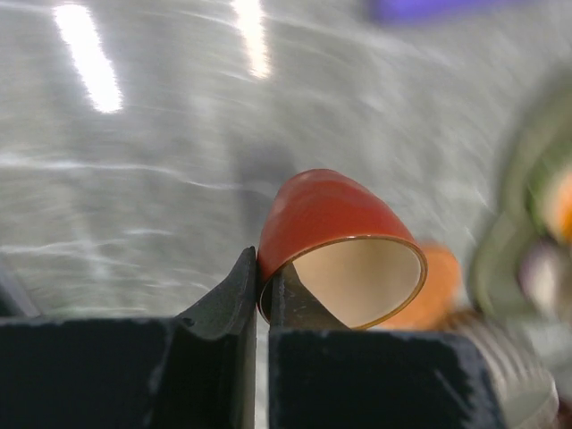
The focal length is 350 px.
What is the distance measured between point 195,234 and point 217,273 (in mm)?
37

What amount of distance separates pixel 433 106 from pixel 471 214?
105 millimetres

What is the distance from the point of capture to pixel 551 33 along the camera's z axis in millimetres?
241

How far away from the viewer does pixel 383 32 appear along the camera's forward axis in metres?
0.214

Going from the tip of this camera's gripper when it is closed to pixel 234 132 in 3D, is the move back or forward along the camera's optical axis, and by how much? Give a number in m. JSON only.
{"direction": "forward", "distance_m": 0.070}

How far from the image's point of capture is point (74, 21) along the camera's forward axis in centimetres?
17.6

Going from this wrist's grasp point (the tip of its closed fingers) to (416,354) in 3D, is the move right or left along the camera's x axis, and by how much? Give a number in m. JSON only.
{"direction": "right", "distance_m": 0.018}

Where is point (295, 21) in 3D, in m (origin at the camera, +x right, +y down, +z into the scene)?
(0.006, -0.113, 0.200)

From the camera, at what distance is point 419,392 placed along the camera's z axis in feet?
0.096

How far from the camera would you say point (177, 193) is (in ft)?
0.745

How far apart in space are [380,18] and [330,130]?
0.071 metres

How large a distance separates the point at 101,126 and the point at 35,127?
0.034 meters

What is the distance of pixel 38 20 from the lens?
0.173 metres

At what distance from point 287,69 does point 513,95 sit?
17.3 cm

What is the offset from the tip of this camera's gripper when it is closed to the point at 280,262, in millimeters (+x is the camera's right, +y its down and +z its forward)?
(4, -3, -35)

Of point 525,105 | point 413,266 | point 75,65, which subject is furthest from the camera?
point 525,105

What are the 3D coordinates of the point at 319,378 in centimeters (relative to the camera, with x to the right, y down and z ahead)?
(0.3, 1.4, 3.0)

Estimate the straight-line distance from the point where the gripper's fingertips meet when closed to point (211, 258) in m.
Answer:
0.115

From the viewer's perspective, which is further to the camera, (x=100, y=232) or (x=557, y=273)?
(x=557, y=273)

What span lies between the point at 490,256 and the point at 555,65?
15.8 cm

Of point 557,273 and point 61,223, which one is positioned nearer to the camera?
point 61,223

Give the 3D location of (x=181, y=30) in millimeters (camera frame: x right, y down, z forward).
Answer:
(-56, -101, 189)

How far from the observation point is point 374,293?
0.155 metres

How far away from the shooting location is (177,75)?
19.8 centimetres

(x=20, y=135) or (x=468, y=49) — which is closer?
(x=20, y=135)

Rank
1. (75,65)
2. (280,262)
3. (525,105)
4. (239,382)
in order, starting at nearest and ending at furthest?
1. (239,382)
2. (280,262)
3. (75,65)
4. (525,105)

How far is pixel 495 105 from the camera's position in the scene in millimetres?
255
